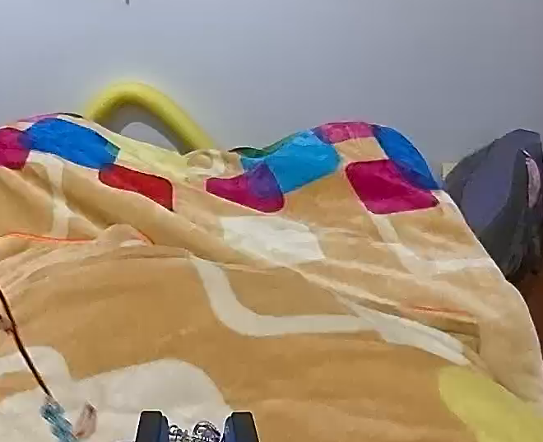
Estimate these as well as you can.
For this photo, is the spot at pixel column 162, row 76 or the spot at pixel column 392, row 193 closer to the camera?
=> The spot at pixel column 392, row 193
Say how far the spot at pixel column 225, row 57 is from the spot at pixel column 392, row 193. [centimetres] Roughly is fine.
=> About 87 centimetres
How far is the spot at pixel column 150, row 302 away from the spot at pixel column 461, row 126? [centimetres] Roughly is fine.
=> About 135 centimetres
